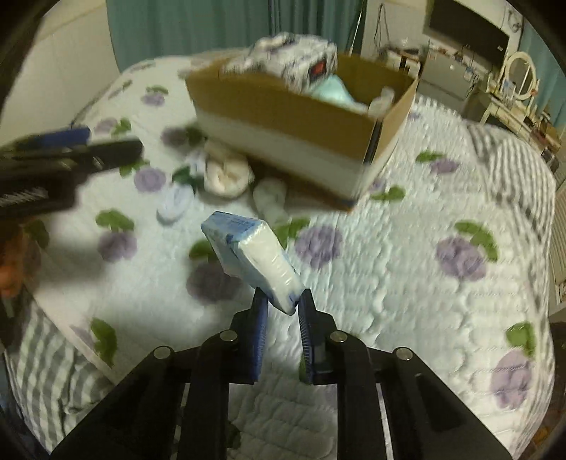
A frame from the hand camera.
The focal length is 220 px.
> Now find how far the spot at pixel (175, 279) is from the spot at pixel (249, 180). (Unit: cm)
~11.8 cm
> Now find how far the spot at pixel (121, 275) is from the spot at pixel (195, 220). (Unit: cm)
~9.7 cm
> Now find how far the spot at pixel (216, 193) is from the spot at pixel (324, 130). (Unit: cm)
~12.4 cm
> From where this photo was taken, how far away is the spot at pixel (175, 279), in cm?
Maybe 17.8 cm.
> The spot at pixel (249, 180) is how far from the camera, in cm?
It's roughly 20.9 cm from the lens.
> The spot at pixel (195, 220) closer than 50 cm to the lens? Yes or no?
Yes
